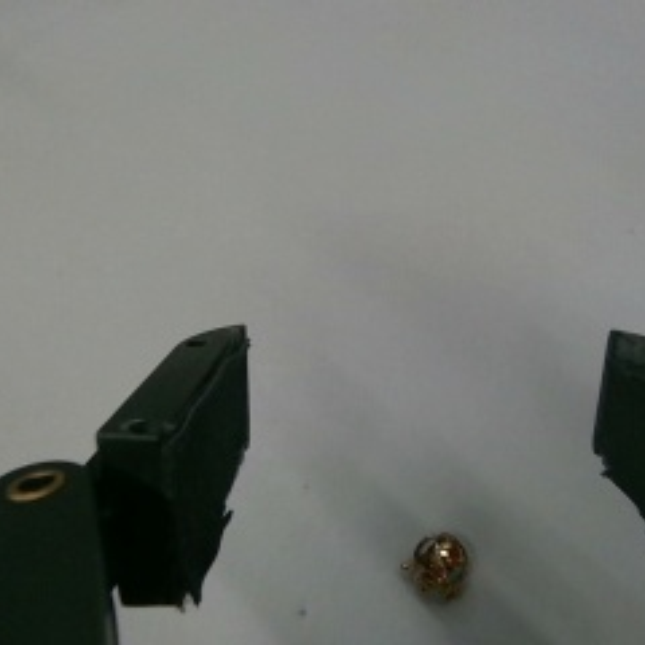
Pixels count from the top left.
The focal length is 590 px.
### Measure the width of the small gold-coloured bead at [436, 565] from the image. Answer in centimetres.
1.3 cm

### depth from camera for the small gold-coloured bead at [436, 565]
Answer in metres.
0.120 m

